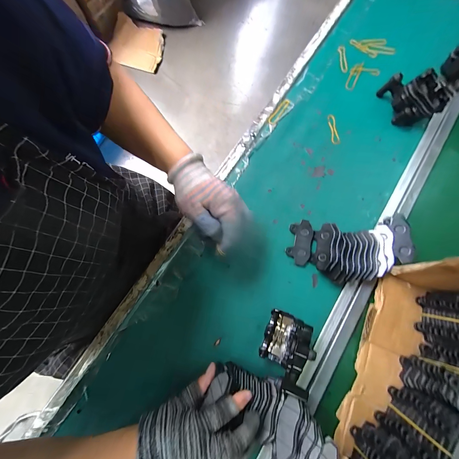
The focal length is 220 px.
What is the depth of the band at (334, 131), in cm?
40.9
